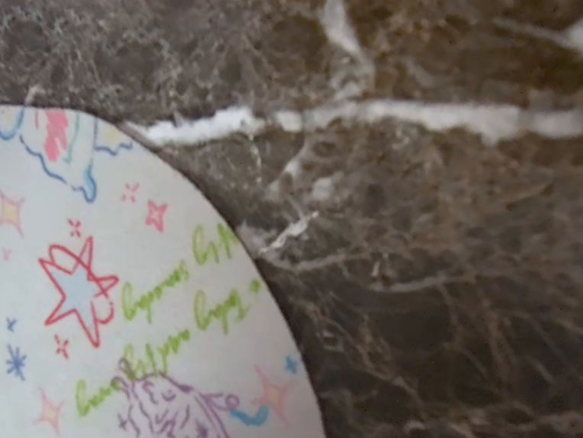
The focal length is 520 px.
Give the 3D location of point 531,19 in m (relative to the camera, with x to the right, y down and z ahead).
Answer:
(0.043, -0.033, 0.105)

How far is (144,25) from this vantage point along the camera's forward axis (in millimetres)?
129

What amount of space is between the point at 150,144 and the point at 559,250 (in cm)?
8.8

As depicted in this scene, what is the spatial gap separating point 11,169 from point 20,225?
0.014 m

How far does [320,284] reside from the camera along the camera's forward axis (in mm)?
108

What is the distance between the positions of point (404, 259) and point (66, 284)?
82 millimetres

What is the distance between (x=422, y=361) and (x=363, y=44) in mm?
61

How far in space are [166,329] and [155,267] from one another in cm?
1.4

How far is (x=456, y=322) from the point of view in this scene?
3.96 inches

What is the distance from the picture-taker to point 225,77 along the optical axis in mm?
121

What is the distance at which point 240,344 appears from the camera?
4.36 inches

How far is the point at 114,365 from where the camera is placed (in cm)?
11.8

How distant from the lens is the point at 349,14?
115 mm

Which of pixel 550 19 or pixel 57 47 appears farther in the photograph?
pixel 57 47

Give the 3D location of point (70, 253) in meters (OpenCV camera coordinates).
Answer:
(-0.057, 0.008, 0.126)

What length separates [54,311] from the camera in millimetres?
125

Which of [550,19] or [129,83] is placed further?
[129,83]

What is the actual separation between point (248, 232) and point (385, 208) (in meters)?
0.029

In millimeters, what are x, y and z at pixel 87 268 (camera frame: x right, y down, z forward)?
(-51, 12, 124)

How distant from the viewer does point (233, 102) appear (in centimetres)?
11.9
